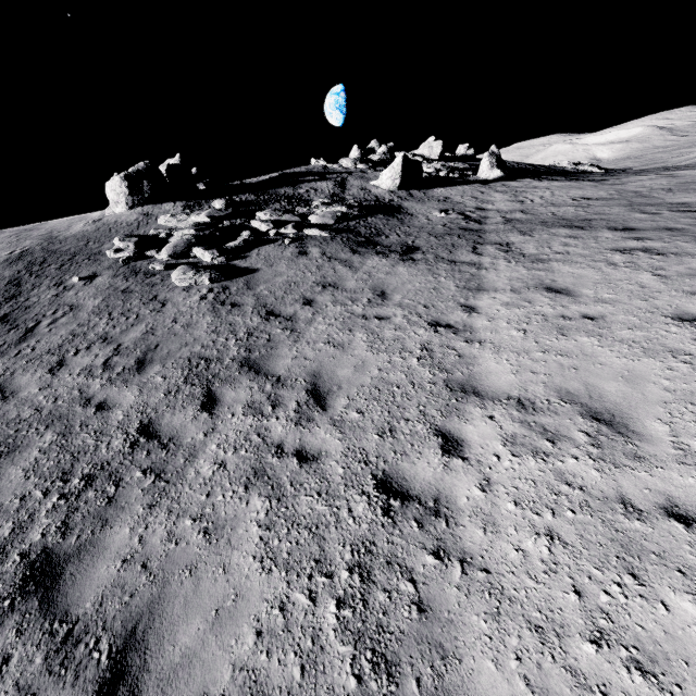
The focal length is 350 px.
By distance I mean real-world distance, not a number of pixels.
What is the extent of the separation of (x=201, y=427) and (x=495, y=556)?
4.54 m

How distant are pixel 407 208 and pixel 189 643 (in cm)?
1863

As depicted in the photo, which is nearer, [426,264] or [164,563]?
[164,563]

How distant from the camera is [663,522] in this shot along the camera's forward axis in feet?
10.8

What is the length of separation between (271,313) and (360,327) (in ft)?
8.40

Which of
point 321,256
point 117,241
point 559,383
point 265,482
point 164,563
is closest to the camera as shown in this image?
point 164,563

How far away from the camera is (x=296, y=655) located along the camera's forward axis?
2.98 m

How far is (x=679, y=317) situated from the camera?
594cm

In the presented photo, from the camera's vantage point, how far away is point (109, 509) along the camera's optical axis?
179 inches

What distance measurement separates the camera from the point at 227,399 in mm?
6258

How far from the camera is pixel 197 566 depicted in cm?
378

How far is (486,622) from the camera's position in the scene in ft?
9.75

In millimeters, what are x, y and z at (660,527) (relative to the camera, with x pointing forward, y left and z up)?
(3248, -2918, -1680)

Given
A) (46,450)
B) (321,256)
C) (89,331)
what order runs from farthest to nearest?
(321,256)
(89,331)
(46,450)

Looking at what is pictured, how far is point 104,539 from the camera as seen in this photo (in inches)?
165

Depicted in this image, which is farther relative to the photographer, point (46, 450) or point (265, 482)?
point (46, 450)

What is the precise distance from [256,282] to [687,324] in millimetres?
10035

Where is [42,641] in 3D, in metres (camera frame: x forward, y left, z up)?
(3.36, 2.94, -2.83)

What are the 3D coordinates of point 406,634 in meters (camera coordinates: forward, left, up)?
(3.00, -0.50, -2.47)

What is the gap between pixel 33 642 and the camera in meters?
3.36

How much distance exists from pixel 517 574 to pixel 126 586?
13.0 feet

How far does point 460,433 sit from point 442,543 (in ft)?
5.22
